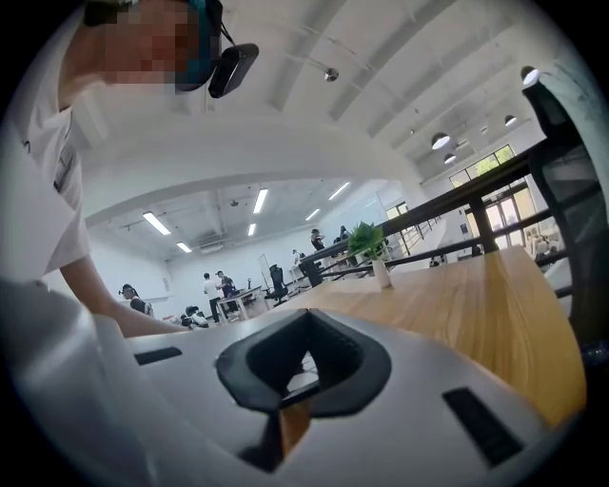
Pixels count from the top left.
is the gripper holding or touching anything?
It doesn't appear to be holding anything.
Looking at this photo, what's the depth of the spot at pixel (247, 170)? Give it in m. Use a full sentence.
The camera depth at the spot at pixel (247, 170) is 1.58 meters.
Quick check: how far is the spot at pixel (247, 170) from the spot at pixel (199, 163)? Give it in m. Use a full sentence.
As the crow flies, the spot at pixel (247, 170) to the spot at pixel (199, 163) is 0.59 meters.
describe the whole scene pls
This is a wide fisheye shot inside a large white room with a high ceiling and bright lights. A person with a blurred face and a white shirt leans in at the left, and a wooden tabletop with a green plant in a pale pot sits beside a dark railing. Several people stand or sit around desks further back.
Measure how far the small potted plant @ (367, 245) and the spot at pixel (203, 267) are from each other. Give it in m. Use a full sentence.
As the crow flies, the small potted plant @ (367, 245) to the spot at pixel (203, 267) is 6.29 meters.
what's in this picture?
A fisheye view of a bright white workspace, with a dark gripper in the foreground, a wooden tabletop with a potted plant, and people working in the background.
